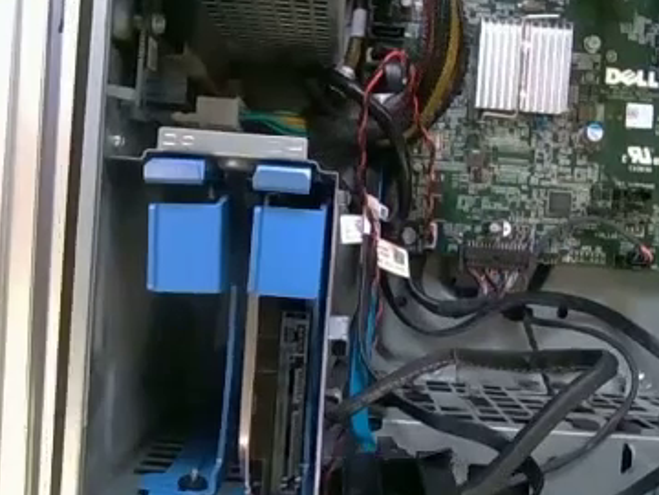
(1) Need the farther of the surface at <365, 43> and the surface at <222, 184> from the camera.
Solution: The surface at <365, 43>
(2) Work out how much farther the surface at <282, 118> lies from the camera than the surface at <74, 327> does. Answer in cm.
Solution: 8.4 centimeters
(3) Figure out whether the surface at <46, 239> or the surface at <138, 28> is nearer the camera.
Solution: The surface at <138, 28>
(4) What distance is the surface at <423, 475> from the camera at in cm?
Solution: 13.7 centimeters
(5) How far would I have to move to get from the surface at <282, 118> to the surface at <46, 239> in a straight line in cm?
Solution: 15.8 centimeters
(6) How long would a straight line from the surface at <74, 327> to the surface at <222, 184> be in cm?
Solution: 6.0 centimeters
